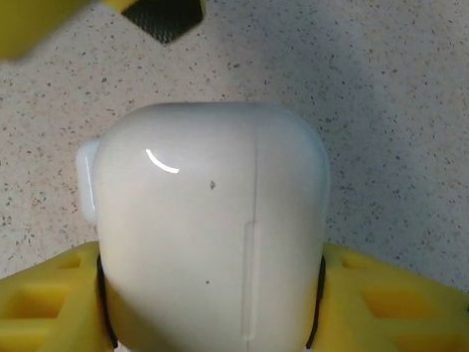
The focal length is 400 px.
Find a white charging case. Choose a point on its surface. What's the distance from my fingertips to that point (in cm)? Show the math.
Where the fingertips would meet: at (212, 267), depth ≈ 9.3 cm
White charging case: at (206, 194), depth ≈ 6.4 cm
Ahead = object depth − fingertip depth = 6.4 − 9.3 = -2.9 cm
Right of the fingertips ≈ -0.1 cm
Down from the fingertips ≈ -2.3 cm
Distance = √(ahead² + right² + down²) = √((-2.9)² + (-0.1)² + (-2.3)²) = 3.7 cm
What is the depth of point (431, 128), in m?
0.33
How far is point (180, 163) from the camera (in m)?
0.07
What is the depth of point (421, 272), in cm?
28.2
